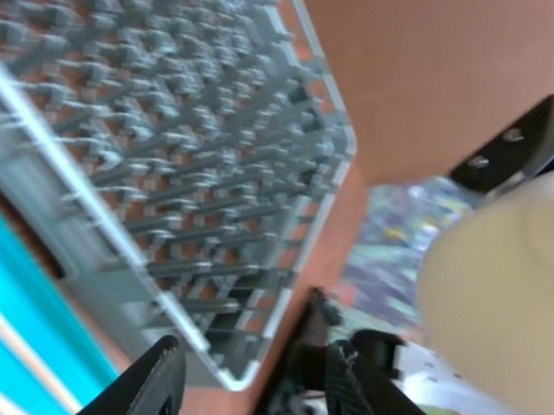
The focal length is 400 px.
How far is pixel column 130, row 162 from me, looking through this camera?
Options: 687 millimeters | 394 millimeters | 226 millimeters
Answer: 394 millimeters
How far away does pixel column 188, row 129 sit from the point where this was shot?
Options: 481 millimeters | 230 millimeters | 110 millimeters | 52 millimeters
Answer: 481 millimeters
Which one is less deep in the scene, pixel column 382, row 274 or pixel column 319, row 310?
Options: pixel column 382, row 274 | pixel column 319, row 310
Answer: pixel column 319, row 310
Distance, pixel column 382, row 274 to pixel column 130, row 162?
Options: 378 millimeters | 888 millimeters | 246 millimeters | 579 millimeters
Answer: 888 millimeters
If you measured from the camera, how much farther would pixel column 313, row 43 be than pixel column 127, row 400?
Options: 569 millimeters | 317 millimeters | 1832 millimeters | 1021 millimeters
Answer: 569 millimeters
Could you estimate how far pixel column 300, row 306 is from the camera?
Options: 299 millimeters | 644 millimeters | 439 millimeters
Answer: 644 millimeters
